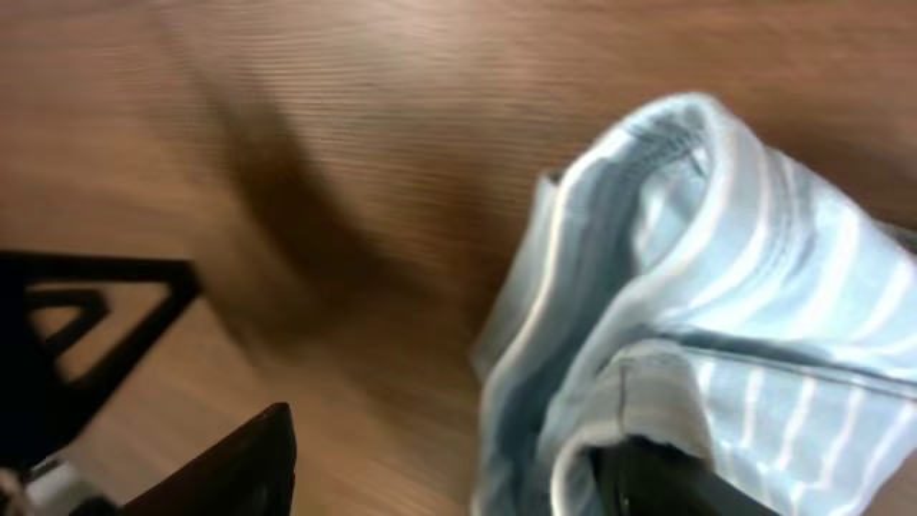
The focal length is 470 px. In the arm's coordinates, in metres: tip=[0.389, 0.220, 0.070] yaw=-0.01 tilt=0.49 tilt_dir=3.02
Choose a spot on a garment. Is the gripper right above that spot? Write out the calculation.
Garment: pixel (702, 324)
Where the gripper would land: (550, 302)
Error right in the image ≈ 0.043 m
Error up in the image ≈ 0.006 m (measured in the arm's xy plane; from this camera angle, the point appears below the landing spot)
Image right, in the arm's axes = (cos(yaw), sin(yaw)) = (cos(-0.01), sin(-0.01)) = (1.000, -0.010)
Image up, in the arm's axes = (-sin(yaw), cos(yaw)) = (0.010, 1.000)
Move = error right × image right + error up × image up = 0.043 × (1.000, -0.010) + 0.006 × (0.010, 1.000) = (0.043, 0.006) m
New position = tip + move = (0.389, 0.220) + (0.043, 0.006) = (0.432, 0.226) m
Length of the move = √(0.043² + 0.006²) = 0.043 m
Lined up (within 0.02 m)? 0.043 ≥ 0.02, so no
